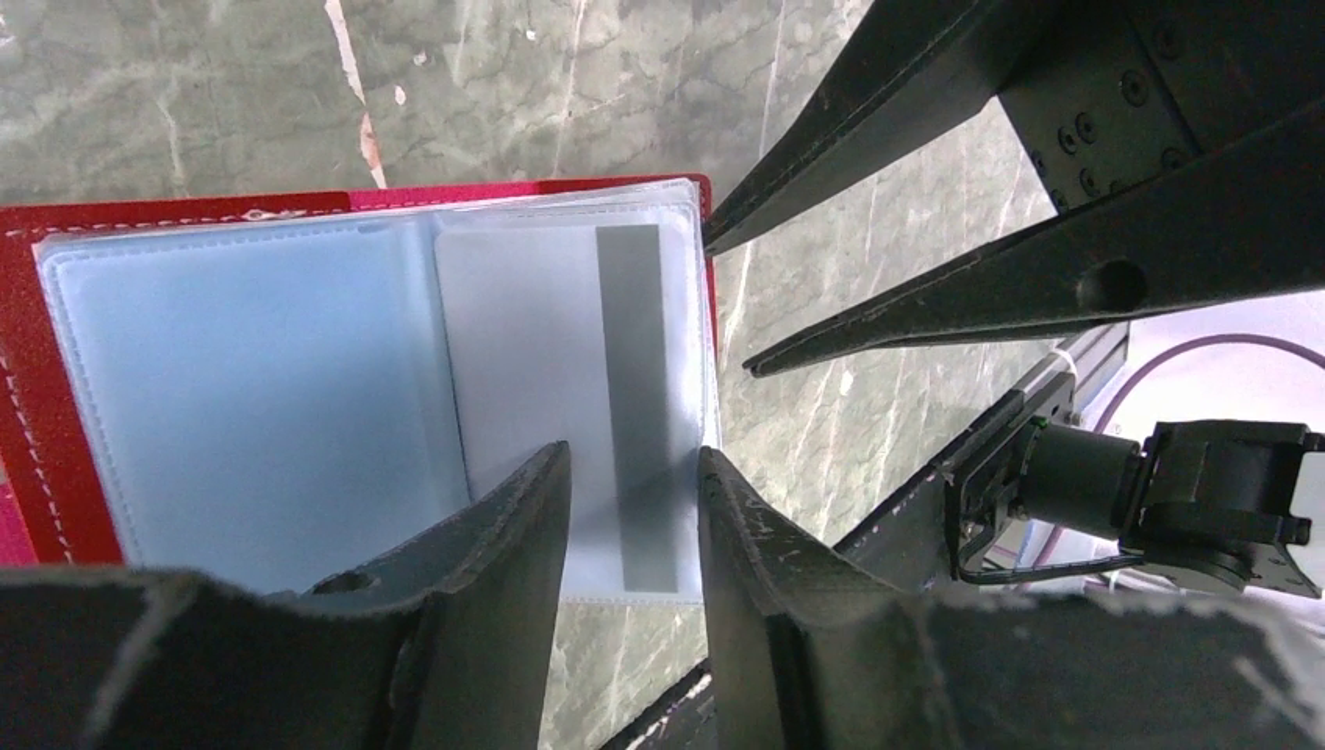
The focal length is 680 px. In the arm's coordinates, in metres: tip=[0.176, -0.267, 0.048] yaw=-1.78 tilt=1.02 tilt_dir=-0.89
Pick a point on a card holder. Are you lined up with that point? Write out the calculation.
Card holder: pixel (324, 366)
Going straight down, the gripper lands at: (633, 458)
Offset right in the image ≈ -0.053 m
Offset up in the image ≈ 0.022 m
Image right, in the arm's axes = (cos(yaw), sin(yaw)) = (cos(-1.78), sin(-1.78)) = (-0.208, -0.978)
Image up, in the arm's axes = (-sin(yaw), cos(yaw)) = (0.978, -0.208)
Move = offset right · image right + offset up · image up = -0.053 · (-0.208, -0.978) + 0.022 · (0.978, -0.208) = (0.033, 0.047) m
New position = tip + move = (0.176, -0.267) + (0.033, 0.047) = (0.209, -0.220) m
Distance to move = √(0.033² + 0.047²) = 0.057 m
Lined up (within 0.02 m)? 0.057 ≥ 0.02, so no
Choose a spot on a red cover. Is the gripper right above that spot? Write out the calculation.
Red cover: pixel (52, 488)
Going straight down, the gripper lands at: (633, 458)
Offset right in the image ≈ -0.093 m
Offset up in the image ≈ 0.006 m (measured parallel to the ground, though from here the point appears below the landing spot)
Image right, in the arm's axes = (cos(yaw), sin(yaw)) = (cos(-1.78), sin(-1.78)) = (-0.208, -0.978)
Image up, in the arm's axes = (-sin(yaw), cos(yaw)) = (0.978, -0.208)
Move = offset right · image right + offset up · image up = -0.093 · (-0.208, -0.978) + 0.006 · (0.978, -0.208) = (0.025, 0.090) m
New position = tip + move = (0.176, -0.267) + (0.025, 0.090) = (0.201, -0.177) m
Distance to move = √(0.025² + 0.090²) = 0.093 m
Lined up (within 0.02 m)? 0.093 ≥ 0.02, so no
